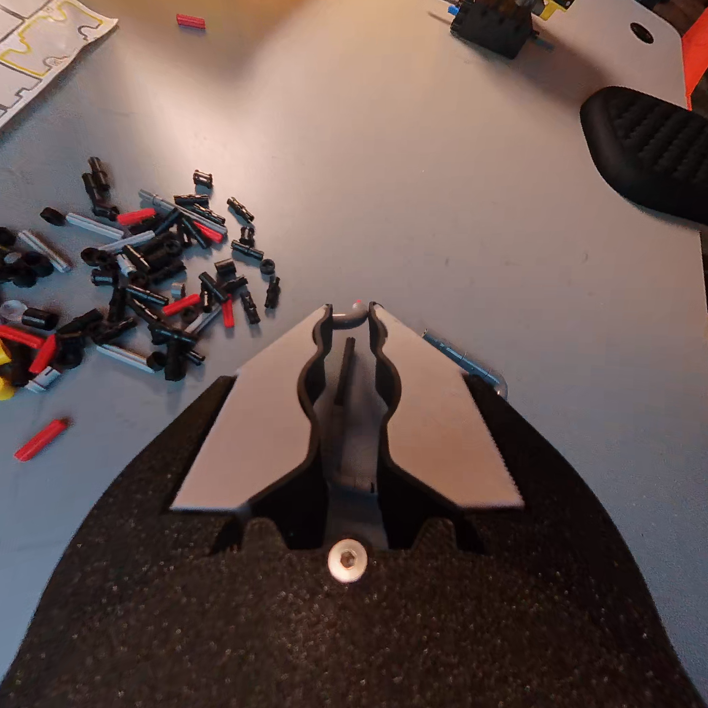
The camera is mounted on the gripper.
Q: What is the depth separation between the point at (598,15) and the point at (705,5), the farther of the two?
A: 2.113m.
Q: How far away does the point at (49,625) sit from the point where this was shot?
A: 0.050m.
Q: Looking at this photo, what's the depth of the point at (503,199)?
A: 0.238m.
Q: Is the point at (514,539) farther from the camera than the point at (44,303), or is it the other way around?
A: The point at (44,303).
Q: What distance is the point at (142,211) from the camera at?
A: 0.160m.
